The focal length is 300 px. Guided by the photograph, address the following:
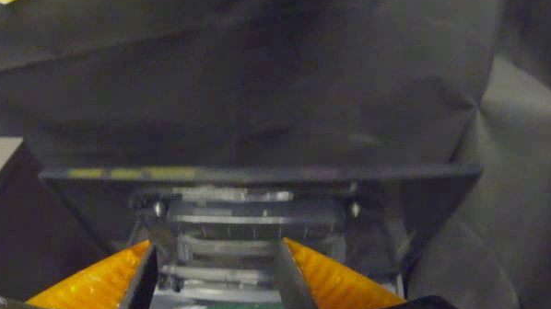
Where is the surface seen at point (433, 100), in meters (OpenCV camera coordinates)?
(0.344, -0.121, 0.560)

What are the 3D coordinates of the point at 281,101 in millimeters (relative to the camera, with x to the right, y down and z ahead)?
(15, -137, 665)

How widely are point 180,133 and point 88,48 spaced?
0.319 metres

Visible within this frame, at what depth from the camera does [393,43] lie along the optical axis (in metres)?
0.529

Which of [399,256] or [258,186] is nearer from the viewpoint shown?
[258,186]

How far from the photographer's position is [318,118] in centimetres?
71.5

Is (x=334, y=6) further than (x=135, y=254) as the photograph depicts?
Yes

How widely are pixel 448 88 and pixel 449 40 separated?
4.52 inches

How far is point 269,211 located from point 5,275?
0.869 feet

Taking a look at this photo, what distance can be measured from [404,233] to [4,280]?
38.3cm

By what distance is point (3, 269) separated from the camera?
0.167m

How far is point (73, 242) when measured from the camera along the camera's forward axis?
0.959ft

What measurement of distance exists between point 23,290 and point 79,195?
0.156 meters

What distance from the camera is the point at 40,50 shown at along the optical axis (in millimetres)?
423

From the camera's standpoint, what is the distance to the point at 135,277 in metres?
0.107

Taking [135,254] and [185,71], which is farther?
[185,71]

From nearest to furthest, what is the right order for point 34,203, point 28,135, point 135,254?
point 135,254 → point 34,203 → point 28,135

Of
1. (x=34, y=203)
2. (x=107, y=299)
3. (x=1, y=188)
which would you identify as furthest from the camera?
(x=34, y=203)

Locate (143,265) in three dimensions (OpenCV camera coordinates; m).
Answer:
(-0.057, 0.060, 0.117)

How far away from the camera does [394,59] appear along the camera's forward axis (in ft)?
1.814

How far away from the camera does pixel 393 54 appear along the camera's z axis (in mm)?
547

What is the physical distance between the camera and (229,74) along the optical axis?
58.1 centimetres

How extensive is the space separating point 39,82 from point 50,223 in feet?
1.473
